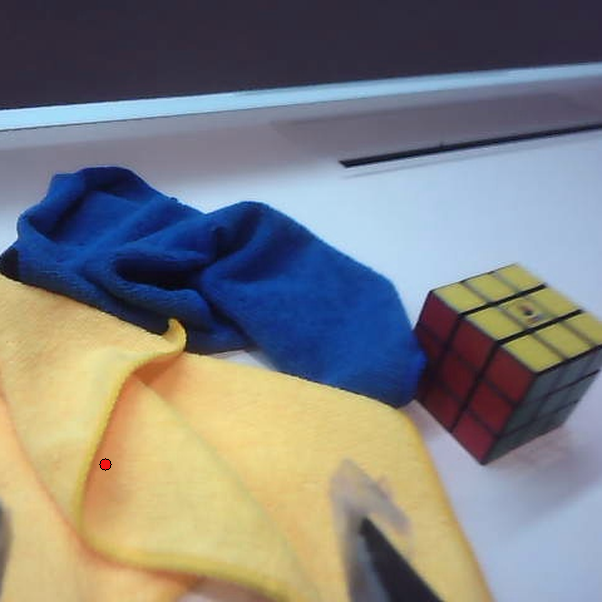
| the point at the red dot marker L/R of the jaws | left |
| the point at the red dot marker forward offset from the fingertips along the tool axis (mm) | 93 |
